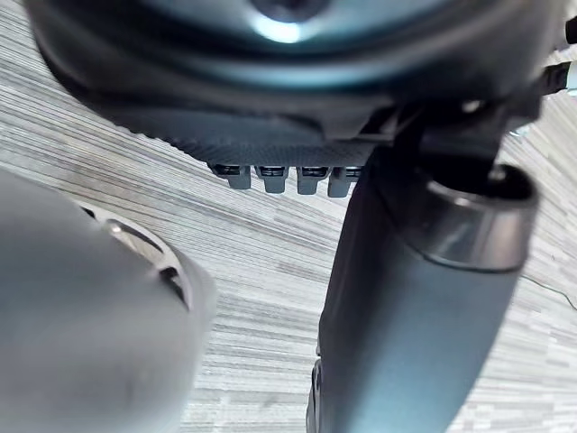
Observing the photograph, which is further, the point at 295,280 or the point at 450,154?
the point at 295,280

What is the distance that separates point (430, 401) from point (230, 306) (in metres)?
0.615

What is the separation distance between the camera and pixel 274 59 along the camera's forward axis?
43 millimetres

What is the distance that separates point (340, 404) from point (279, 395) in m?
0.729

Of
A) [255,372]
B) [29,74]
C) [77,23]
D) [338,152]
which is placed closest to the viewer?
[77,23]

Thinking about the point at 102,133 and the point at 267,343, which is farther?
the point at 267,343

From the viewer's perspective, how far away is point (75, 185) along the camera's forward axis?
0.495 m

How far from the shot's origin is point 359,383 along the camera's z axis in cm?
5.8

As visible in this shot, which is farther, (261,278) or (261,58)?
(261,278)

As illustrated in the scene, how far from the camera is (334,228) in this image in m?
0.746

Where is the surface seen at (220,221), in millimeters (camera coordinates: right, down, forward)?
(-180, -22, 610)

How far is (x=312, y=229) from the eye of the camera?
71.6 centimetres

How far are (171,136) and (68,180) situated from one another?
58.6cm

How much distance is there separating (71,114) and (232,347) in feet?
1.875

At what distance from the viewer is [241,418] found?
0.643 meters

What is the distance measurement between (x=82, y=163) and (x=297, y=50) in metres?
0.618

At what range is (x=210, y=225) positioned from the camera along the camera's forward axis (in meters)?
0.601

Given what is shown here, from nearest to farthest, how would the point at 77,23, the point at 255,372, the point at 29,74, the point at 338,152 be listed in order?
the point at 77,23
the point at 338,152
the point at 29,74
the point at 255,372

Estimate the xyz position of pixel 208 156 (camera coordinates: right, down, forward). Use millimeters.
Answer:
(-25, -21, 75)

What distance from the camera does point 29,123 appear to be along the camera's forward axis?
46.4 cm

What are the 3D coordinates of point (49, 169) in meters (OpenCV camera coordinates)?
(-0.449, -0.111, 0.478)

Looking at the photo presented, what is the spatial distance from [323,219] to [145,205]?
420 mm

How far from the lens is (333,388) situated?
0.217ft
